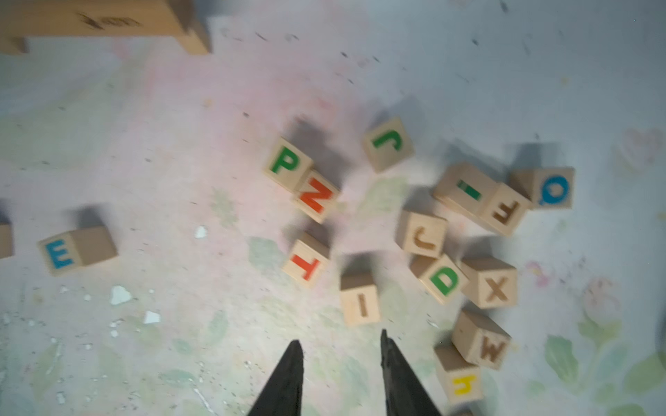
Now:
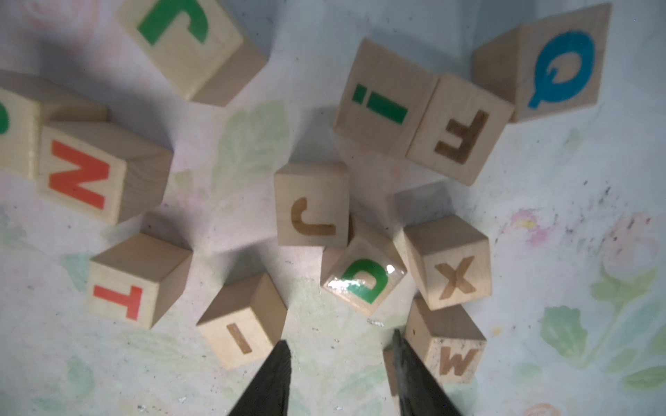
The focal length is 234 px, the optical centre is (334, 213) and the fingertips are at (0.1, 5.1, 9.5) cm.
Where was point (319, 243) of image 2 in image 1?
[424, 253]
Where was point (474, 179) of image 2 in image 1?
[512, 234]
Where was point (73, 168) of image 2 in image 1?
[315, 191]
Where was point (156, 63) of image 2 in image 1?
[367, 153]
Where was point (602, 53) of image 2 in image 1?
[572, 187]
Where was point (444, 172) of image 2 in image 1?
[495, 228]
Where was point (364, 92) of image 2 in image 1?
[461, 183]
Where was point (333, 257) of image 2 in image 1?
[428, 263]
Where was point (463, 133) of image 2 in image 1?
[507, 210]
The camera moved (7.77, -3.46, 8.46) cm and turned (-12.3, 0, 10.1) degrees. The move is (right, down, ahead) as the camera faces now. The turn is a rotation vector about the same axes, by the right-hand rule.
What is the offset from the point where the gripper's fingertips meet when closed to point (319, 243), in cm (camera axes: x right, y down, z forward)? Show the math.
Same point in image 1: (424, 253)
Lens distortion: small
With the camera's turn undone = (424, 253) rotated by (12.3, 0, -10.1) degrees = (425, 186)
Parallax in x = 425 - 319 = 106 px
Pixels from centre = 425 - 334 = 91 px
Depth = (focal length * move right - pixels from centre * move ahead) / parallax = (234 * 7.77 - 91 * 8.46) / 106 = (1818.18 - 769.86) / 106 = 1048.32 / 106 = 9.9 cm
Right of the camera = (x - centre x) * depth / focal length = (319 - 334) * 9.9 / 234 = -0.6 cm
Down from the camera = (y - centre y) * depth / focal length = (243 - 213) * 9.9 / 234 = 1.3 cm
Offset = (right, down, depth) - fingertips = (-0.6, 1.3, 9.9) - (0.1, 5.1, 9.5) = (-0.7, -3.8, 0.4) cm
Between the fingers? no
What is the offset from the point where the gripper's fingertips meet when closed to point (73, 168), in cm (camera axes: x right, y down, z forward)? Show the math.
Same point in image 1: (315, 191)
Lens distortion: small
With the camera's turn undone = (315, 191) rotated by (12.3, 0, -10.1) degrees = (306, 143)
Parallax in x = 306 - 73 = 233 px
Pixels from centre = 306 - 334 = -28 px
Depth = (focal length * move right - pixels from centre * move ahead) / parallax = (234 * 7.77 - (-28) * 8.46) / 233 = (1818.18 - (-236.88)) / 233 = 2055.06 / 233 = 8.8 cm
Right of the camera = (x - centre x) * depth / focal length = (73 - 334) * 8.8 / 234 = -9.8 cm
Down from the camera = (y - centre y) * depth / focal length = (168 - 213) * 8.8 / 234 = -1.7 cm
Offset = (right, down, depth) - fingertips = (-9.8, -1.7, 8.8) - (0.1, 5.1, 9.5) = (-9.9, -6.8, -0.7) cm
Between the fingers? no
